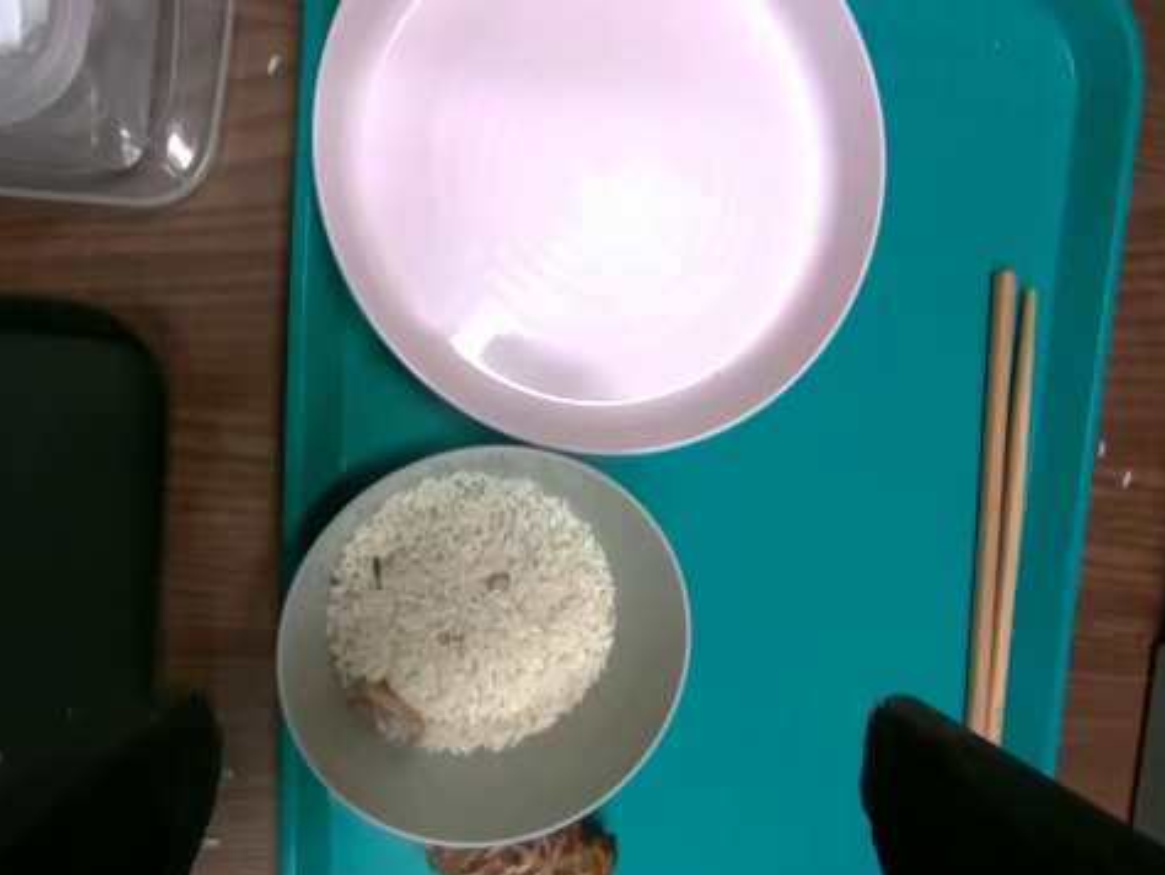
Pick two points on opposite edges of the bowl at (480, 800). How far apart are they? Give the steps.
True size ≈ 12.1 cm
Edges: (278, 647), (689, 647)
Size in pixels = 689 - 278 = 411 px
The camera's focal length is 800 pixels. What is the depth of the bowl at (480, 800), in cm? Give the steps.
Depth = focal length × true size / size in pixels = 800 × 12.1 / 411 = 23.6 cm
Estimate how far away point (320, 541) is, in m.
0.210
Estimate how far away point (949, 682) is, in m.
0.325
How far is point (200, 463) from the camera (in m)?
0.252
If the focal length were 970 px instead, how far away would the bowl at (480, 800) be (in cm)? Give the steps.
Depth = focal length × true size / size in pixels = 970 × 12.1 / 411 = 28.6 cm
